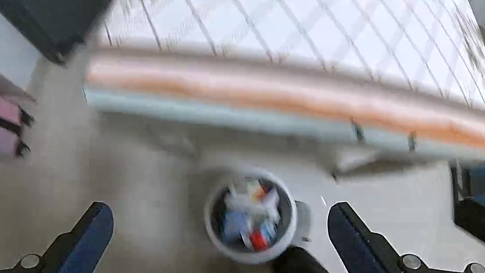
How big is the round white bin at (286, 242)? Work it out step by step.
Real size: about 25.8 cm
Edge pixels: (228, 257), (274, 175)
Size in pixels = sqrt((274 - 228)^2 + (257 - 175)^2) = 94 px
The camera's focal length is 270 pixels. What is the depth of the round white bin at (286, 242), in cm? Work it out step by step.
Depth = focal length * real size / size in pixels = 270 * 25.8 / 94 = 74.1 cm
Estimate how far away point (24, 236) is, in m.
0.895
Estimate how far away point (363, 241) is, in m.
0.079
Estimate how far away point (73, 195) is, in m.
0.958
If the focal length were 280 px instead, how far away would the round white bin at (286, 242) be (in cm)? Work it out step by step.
Depth = focal length * real size / size in pixels = 280 * 25.8 / 94 = 76.9 cm
